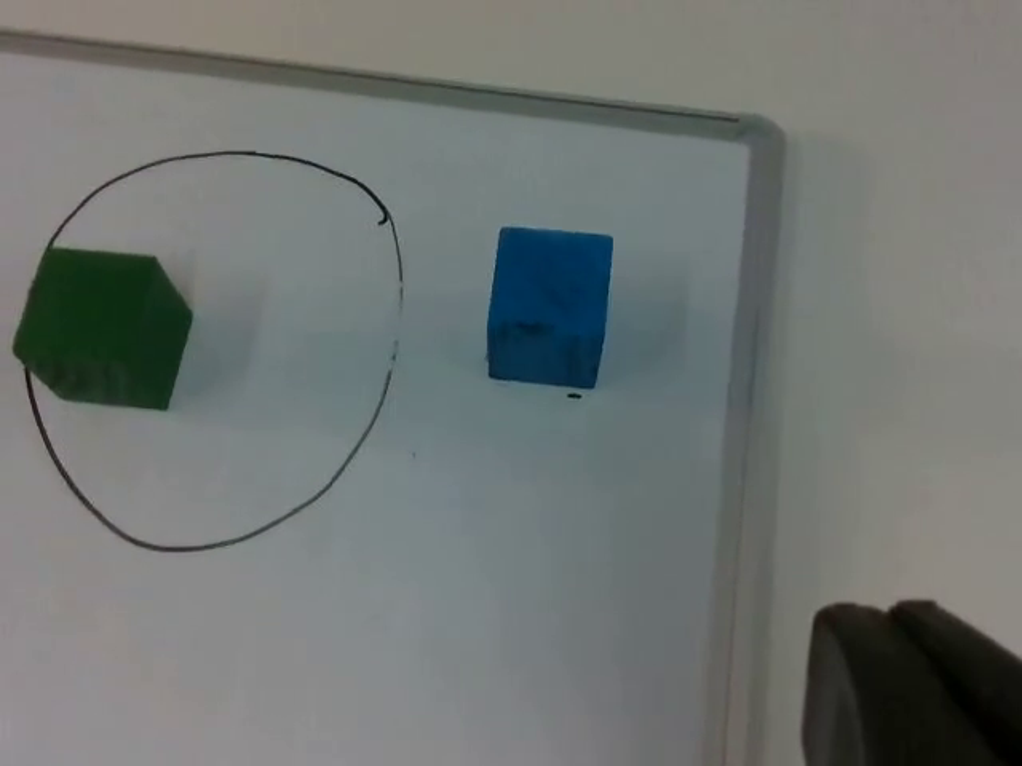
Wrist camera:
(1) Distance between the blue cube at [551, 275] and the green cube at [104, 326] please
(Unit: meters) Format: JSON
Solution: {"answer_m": 0.185}
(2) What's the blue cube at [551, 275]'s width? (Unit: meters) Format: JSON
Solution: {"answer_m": 0.048}
